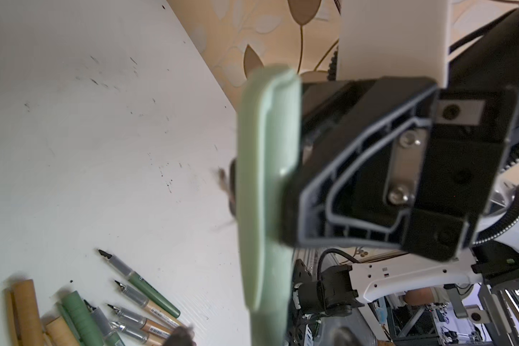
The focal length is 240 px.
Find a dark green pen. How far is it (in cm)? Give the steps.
Position in the image: (145, 288)
Edges: (102, 250), (178, 317)
Apparent span = √((178 − 102)² + (317 − 250)²) = 101 px
Physical span ≈ 11.8 cm
Distance = focal length × physical span / apparent span = 240 × 11.8 / 101 = 28.0 cm
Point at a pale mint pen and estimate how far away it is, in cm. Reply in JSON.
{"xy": [111, 339], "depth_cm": 24.5}
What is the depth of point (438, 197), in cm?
10.5
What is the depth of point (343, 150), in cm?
6.2
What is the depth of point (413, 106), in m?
0.083
